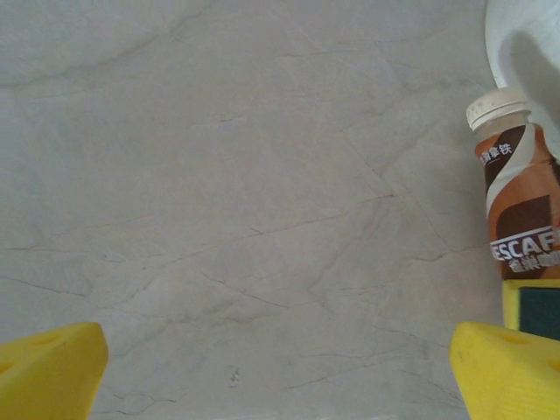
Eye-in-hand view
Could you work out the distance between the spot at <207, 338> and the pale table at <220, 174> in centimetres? 10.4 cm
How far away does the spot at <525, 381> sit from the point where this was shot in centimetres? 6.7 cm
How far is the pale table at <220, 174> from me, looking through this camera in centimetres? 22.7 cm
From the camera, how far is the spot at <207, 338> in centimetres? 21.1 cm
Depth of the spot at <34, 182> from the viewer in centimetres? 21.2 cm
